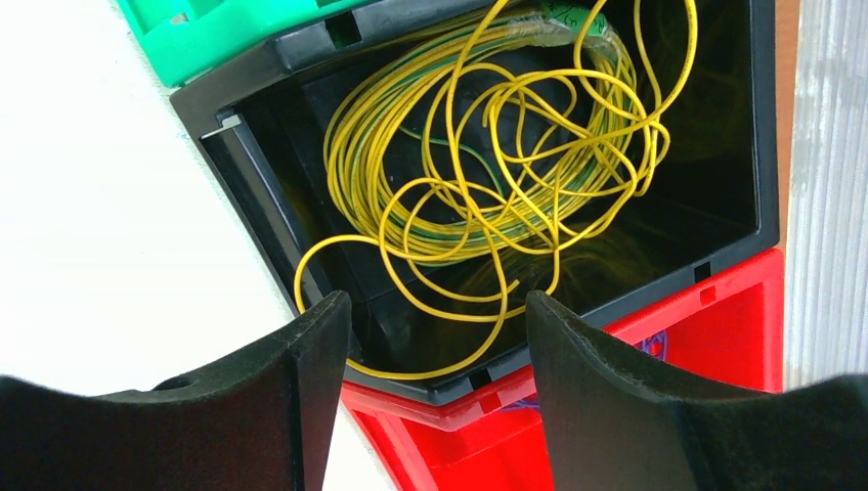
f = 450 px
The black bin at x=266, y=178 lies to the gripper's left.
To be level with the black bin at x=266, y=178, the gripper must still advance 2.7 cm.
